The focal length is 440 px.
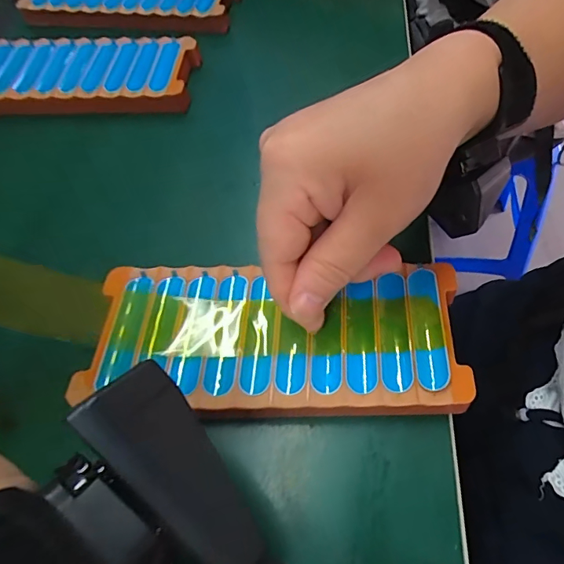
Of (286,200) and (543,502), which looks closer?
(286,200)

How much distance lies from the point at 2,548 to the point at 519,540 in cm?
29.9

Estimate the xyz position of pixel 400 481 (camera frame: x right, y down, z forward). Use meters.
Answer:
(0.051, 0.084, 0.180)

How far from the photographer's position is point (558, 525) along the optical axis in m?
0.27

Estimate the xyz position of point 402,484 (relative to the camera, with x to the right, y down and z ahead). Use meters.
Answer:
(0.052, 0.085, 0.180)

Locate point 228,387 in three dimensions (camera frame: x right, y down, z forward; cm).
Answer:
(-2.1, 4.7, 20.1)

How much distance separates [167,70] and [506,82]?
0.780ft

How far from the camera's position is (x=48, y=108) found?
0.34 m

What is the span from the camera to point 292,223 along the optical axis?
0.580 ft

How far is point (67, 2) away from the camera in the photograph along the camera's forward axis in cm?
40.8

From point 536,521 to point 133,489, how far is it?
275 mm

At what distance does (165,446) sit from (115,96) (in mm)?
271

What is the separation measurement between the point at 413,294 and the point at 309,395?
0.229 ft

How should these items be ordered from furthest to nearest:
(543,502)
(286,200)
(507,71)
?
(543,502) → (507,71) → (286,200)

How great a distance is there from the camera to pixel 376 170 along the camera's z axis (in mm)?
164

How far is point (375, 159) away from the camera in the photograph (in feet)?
0.53

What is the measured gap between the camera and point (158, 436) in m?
0.14

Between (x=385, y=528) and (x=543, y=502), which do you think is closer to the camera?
(x=385, y=528)

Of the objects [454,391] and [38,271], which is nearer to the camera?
[454,391]

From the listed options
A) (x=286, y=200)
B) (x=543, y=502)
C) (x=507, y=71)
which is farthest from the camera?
(x=543, y=502)

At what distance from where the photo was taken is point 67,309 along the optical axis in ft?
0.71

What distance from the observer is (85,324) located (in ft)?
0.73

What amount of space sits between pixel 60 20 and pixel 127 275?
0.975 ft
